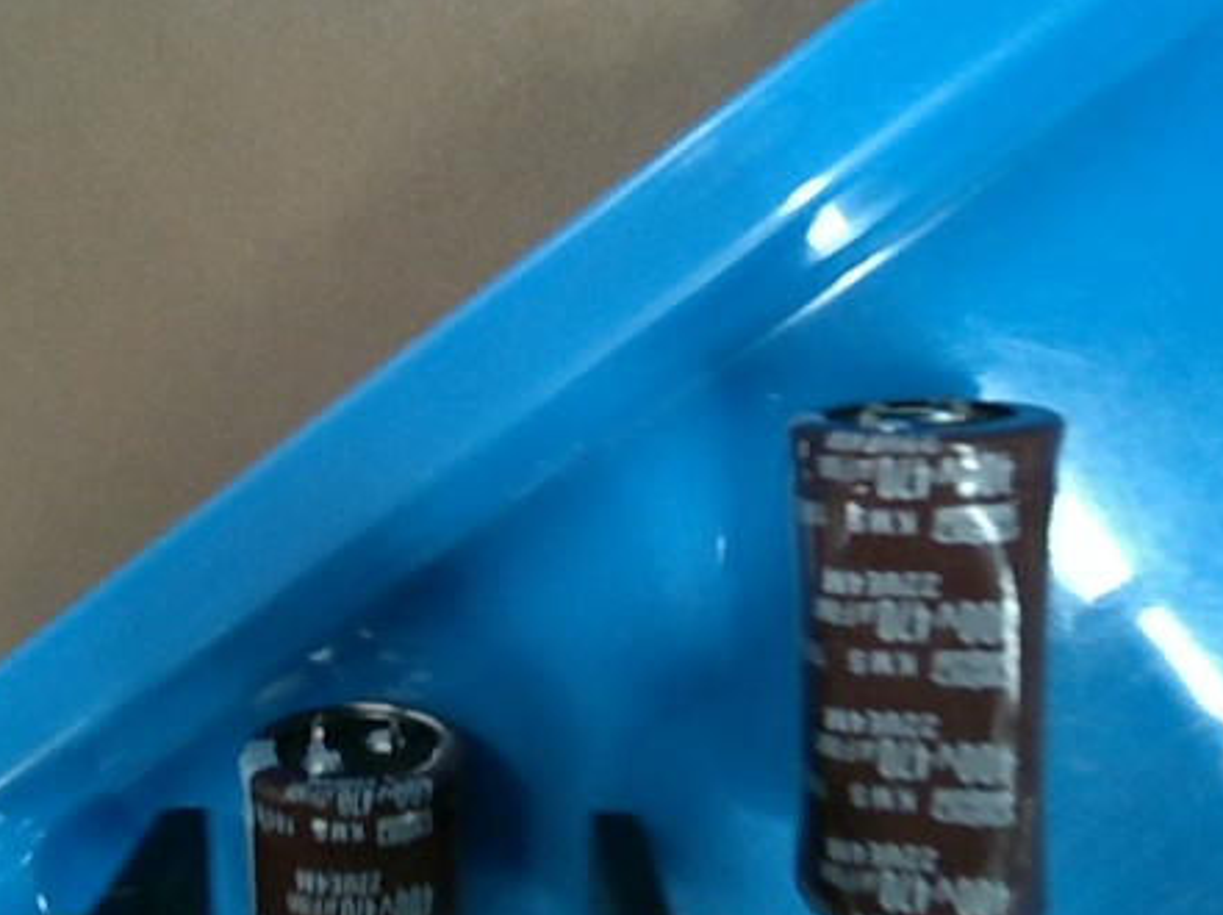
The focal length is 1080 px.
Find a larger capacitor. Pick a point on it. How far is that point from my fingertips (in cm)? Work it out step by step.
Where the fingertips would meet: pixel (396, 900), depth ≈ 16.4 cm
Larger capacitor: pixel (919, 664), depth ≈ 11.4 cm
Forward = object depth - fingertip depth = 11.4 - 16.4 = -5.0 cm
Right of the fingertips ≈ 5.9 cm
Down from the fingertips ≈ -4.4 cm
Distance = √(forward² + right² + down²) = √((-5.0)² + 5.9² + (-4.4)²) = 8.9 cm
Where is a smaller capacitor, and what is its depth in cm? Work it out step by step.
Pixel: (359, 899)
Edge pixels: (253, 909), (458, 909)
Size in the image = 458 - 253 = 205 px
Physical size ≈ 2.6 cm
Depth = focal length · physical size / size in the image = 1080 · 2.6 / 205 = 13.7 cm
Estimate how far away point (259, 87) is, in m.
0.14
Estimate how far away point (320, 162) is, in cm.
14.3
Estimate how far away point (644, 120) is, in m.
0.14
